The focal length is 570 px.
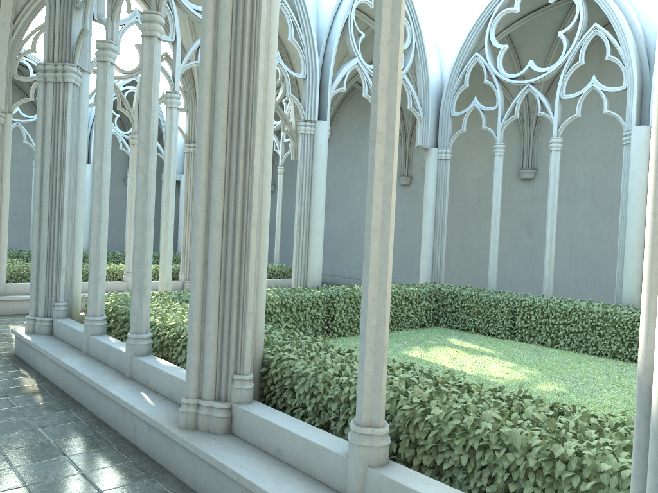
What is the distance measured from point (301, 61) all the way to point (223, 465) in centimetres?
851

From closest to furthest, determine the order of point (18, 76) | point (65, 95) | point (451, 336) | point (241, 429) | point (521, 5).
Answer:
point (241, 429)
point (65, 95)
point (451, 336)
point (18, 76)
point (521, 5)

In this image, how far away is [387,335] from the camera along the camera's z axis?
3.30m

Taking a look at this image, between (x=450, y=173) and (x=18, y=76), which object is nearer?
(x=18, y=76)

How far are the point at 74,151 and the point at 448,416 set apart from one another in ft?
21.9

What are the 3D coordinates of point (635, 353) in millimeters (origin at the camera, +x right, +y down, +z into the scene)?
(4926, 1718, 9148)

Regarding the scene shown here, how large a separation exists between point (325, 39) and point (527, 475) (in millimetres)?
9723

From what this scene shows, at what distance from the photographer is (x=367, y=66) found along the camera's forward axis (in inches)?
462

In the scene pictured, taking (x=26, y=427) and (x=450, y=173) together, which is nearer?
(x=26, y=427)

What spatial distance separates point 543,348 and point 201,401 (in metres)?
7.57

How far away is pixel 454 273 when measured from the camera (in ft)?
59.7

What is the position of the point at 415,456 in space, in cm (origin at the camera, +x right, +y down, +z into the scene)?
(53, 130, 353)

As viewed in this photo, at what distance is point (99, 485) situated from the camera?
4.14 metres

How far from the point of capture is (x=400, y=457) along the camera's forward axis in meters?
3.71

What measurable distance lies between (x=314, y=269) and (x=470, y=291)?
11.0ft

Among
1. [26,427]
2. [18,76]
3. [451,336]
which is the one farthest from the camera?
[18,76]

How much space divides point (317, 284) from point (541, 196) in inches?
329

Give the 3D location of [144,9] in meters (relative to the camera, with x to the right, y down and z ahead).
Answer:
(-4.36, -5.62, 13.48)

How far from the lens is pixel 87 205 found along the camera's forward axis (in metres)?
20.6

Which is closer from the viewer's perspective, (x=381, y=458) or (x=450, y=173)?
(x=381, y=458)

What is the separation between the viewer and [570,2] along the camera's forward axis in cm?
1325

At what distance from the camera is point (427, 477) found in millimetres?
3156

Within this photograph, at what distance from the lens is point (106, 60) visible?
6.69m
